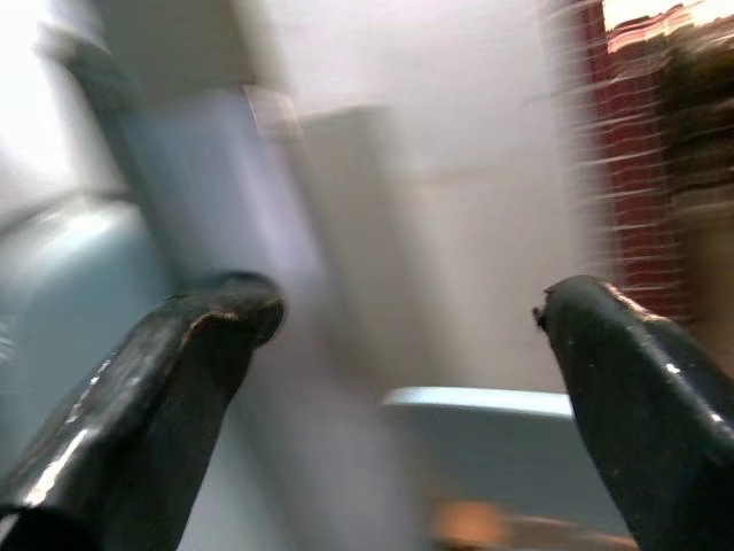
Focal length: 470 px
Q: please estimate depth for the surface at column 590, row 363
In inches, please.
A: Estimated at 3.1 in.
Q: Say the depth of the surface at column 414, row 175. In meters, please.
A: It's 0.881 m away.
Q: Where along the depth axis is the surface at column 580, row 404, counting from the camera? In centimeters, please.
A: Depth: 8.2 cm.
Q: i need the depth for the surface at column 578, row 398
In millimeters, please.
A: The camera is 84 mm from the surface at column 578, row 398.
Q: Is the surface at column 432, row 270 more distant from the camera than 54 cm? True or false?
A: true
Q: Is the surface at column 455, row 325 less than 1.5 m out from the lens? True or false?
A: true
